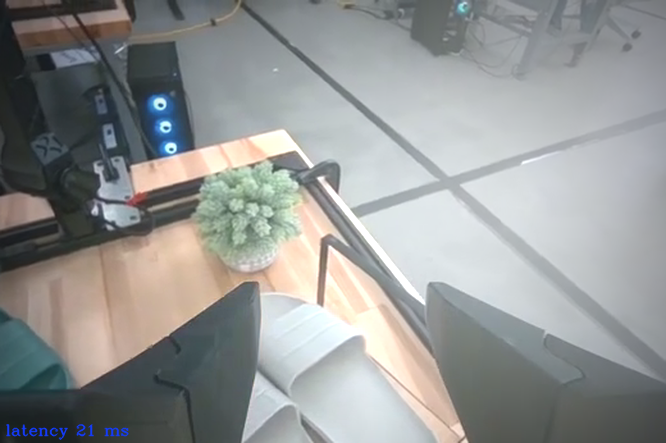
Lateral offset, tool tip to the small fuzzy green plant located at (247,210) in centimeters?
left 9.4 cm
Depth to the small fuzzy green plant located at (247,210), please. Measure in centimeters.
approx. 52.3 cm
